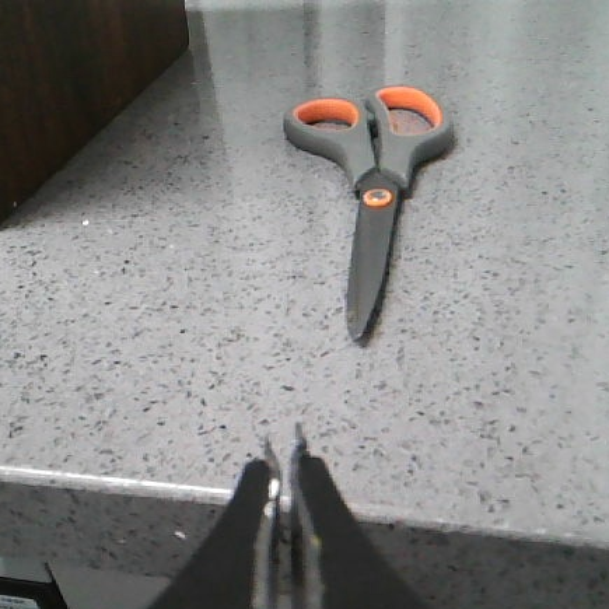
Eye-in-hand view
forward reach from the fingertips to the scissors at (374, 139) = 24.2 cm
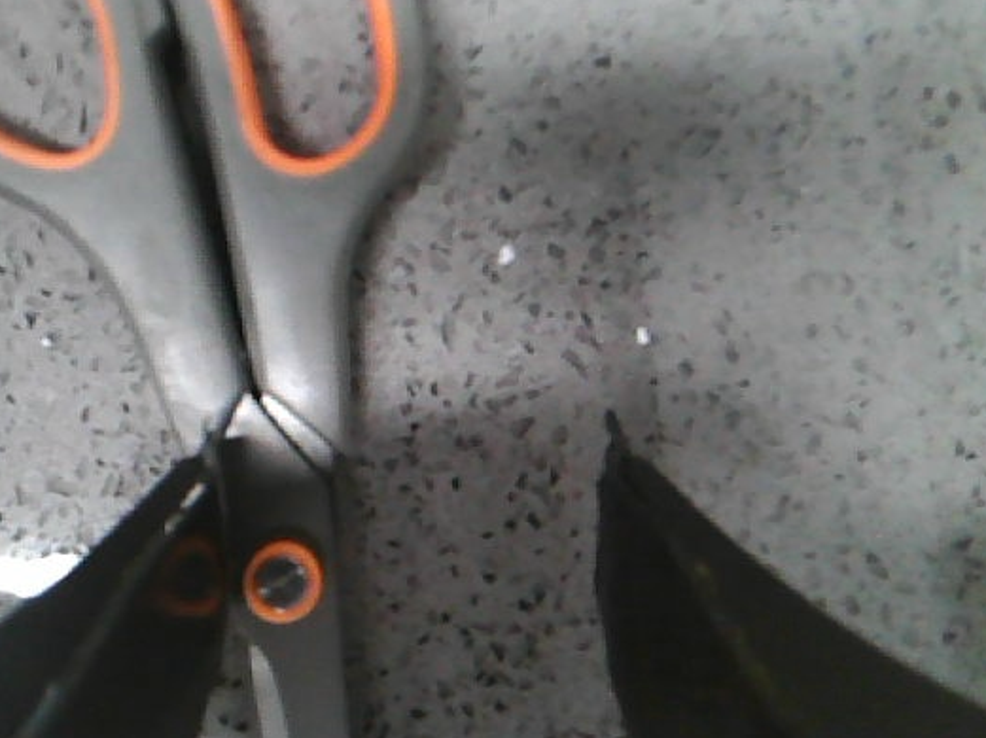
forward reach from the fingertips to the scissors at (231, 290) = 2.6 cm
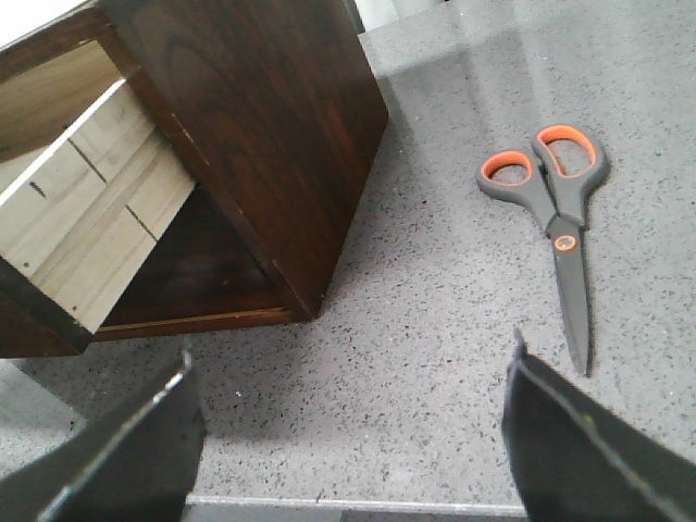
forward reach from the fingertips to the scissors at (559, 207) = 20.6 cm
